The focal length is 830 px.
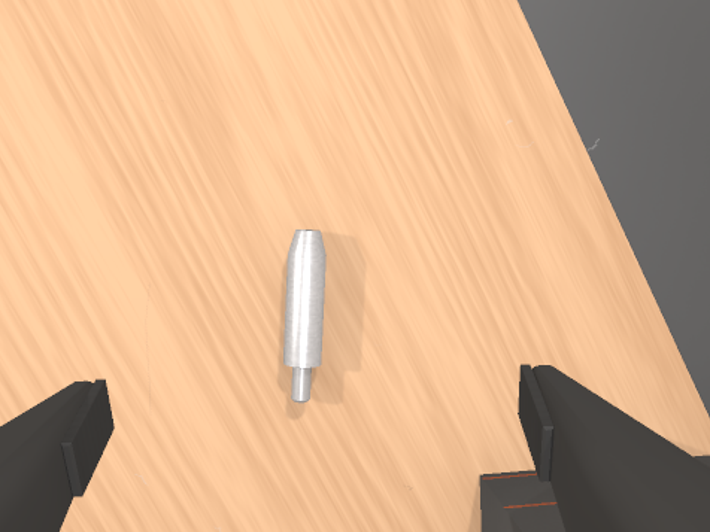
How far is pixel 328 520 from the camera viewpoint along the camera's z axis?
249mm

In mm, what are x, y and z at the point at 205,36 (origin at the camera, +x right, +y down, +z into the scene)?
(-42, -64, 232)

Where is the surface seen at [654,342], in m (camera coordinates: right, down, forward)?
(0.092, 0.023, 0.254)

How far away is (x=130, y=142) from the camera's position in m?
0.23

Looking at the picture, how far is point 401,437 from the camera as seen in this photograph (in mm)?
249

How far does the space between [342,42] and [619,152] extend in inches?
3.50

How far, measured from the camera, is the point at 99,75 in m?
0.23

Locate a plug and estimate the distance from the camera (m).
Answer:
(305,309), 0.231 m

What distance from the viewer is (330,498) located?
248 millimetres

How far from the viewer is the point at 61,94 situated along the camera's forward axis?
23.0cm

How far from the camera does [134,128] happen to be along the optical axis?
232 millimetres

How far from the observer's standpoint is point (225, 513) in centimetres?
24.5

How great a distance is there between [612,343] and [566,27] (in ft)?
0.31
